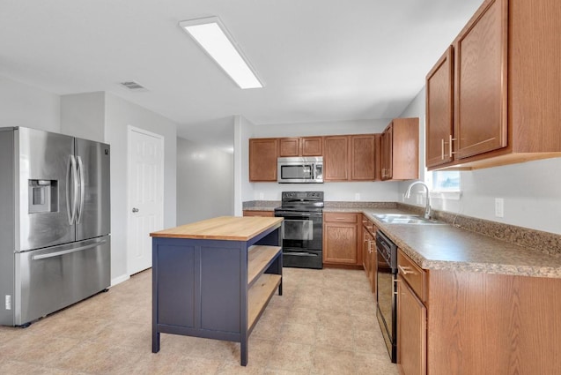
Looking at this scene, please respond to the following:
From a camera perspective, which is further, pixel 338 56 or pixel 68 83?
pixel 68 83

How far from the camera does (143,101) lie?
3.69 metres

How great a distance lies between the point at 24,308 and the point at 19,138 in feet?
4.98

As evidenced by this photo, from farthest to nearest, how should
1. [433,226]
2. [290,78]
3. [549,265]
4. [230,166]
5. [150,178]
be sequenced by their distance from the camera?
1. [230,166]
2. [150,178]
3. [290,78]
4. [433,226]
5. [549,265]

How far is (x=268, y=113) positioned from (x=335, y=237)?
88.5 inches

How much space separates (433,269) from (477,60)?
3.39ft

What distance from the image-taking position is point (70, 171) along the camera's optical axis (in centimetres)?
276

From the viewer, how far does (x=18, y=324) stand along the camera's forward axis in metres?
2.35

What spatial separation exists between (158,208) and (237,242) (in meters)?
2.93

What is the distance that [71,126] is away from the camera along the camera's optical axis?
3445 millimetres

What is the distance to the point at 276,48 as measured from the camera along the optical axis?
7.65 feet

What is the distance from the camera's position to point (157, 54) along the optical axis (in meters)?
2.42

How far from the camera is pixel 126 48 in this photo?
7.64 ft

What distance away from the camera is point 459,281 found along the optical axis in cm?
116

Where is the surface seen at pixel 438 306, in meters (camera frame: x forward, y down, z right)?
(1.18, 0.53, 0.70)

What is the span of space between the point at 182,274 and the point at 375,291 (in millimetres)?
1892

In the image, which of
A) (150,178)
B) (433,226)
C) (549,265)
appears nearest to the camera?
(549,265)

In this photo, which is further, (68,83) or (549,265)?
(68,83)

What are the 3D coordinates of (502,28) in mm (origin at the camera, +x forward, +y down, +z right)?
(1097, -656, 919)

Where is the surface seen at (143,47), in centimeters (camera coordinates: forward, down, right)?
(230, -121, -119)

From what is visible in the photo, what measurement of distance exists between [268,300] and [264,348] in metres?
0.43

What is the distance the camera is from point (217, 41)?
2194 mm

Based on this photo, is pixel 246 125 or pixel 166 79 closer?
pixel 166 79
